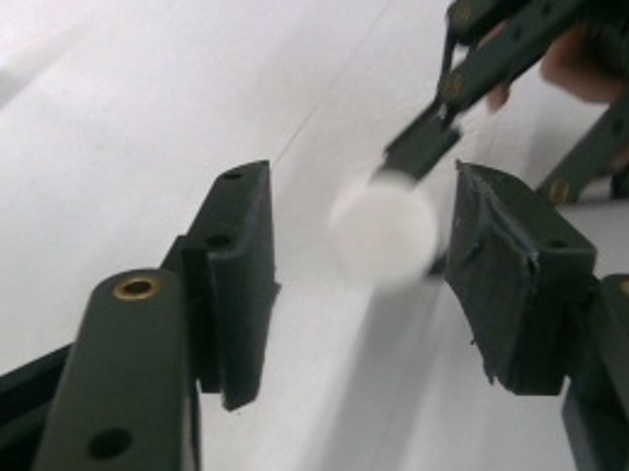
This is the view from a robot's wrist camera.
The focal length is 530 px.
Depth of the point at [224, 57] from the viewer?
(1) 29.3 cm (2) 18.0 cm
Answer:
1
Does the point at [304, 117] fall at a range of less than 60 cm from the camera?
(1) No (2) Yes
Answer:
2
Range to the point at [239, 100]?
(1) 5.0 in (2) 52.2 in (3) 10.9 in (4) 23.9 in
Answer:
3
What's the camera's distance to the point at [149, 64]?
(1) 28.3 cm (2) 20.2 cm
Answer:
1
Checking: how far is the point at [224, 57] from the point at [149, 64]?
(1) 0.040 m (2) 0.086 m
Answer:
1
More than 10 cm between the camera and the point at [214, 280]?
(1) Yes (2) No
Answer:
2
